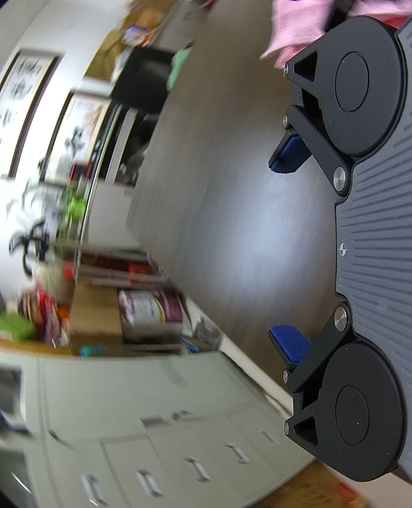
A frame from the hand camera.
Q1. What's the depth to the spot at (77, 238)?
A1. 1.43 meters

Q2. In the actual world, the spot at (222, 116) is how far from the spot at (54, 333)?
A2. 1.86 meters

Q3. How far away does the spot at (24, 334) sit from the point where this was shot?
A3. 1.26 meters

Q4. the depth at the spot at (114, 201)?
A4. 1.41 meters

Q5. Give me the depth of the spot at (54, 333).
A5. 1.42 meters

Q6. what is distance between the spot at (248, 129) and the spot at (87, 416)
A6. 0.94 meters

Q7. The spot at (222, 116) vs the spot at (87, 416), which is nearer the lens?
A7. the spot at (222, 116)

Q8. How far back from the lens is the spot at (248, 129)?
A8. 0.24 meters

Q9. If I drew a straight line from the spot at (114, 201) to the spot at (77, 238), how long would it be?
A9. 0.37 meters

